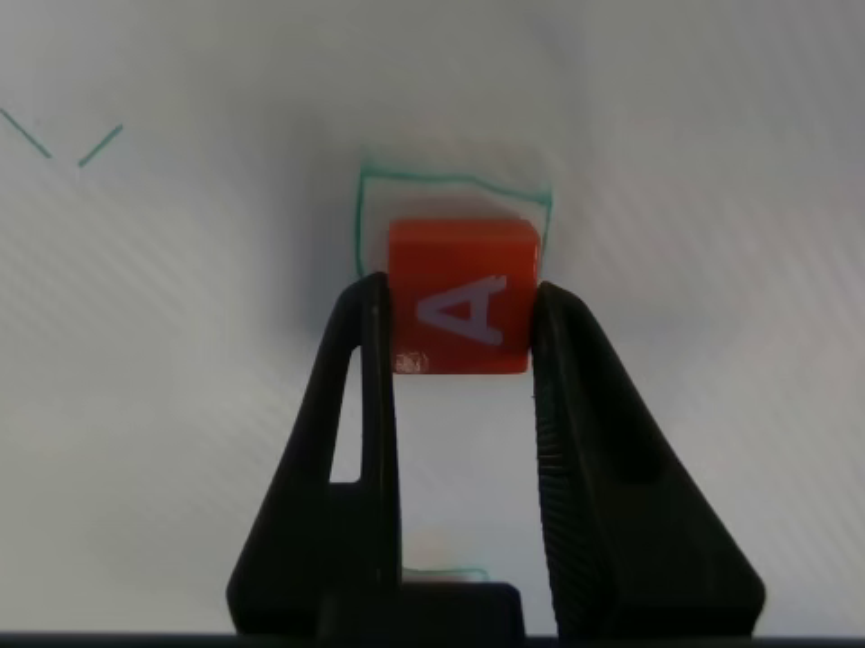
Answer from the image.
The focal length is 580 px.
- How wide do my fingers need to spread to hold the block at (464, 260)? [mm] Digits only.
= 28
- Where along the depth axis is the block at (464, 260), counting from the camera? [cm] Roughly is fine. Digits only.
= 11
